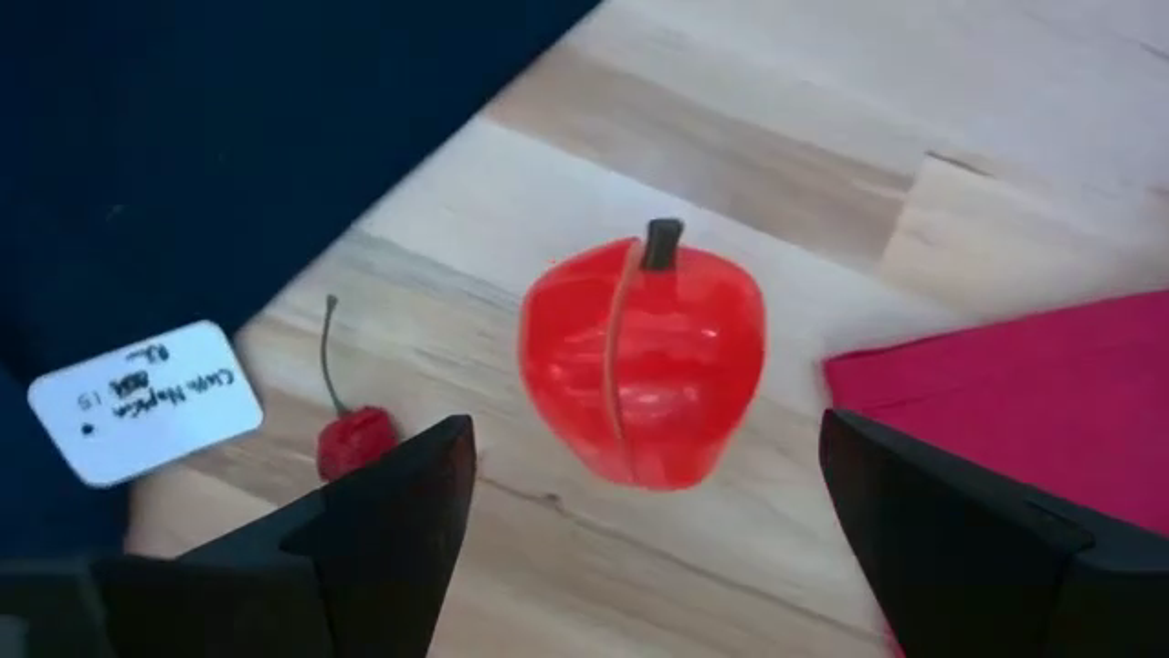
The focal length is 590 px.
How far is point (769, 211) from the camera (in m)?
0.169
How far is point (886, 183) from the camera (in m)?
0.167
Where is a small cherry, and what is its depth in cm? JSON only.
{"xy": [351, 439], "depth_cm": 16.3}
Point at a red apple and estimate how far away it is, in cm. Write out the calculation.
Location: (642, 353)
Opposite edges: (519, 343), (759, 383)
Size in the image = √((759 − 519)² + (383 − 343)²) = 243 px
True size ≈ 5.4 cm
Distance = focal length × true size ÷ size in the image = 590 × 5.4 ÷ 243 = 13.1 cm
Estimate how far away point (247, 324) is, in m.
0.177
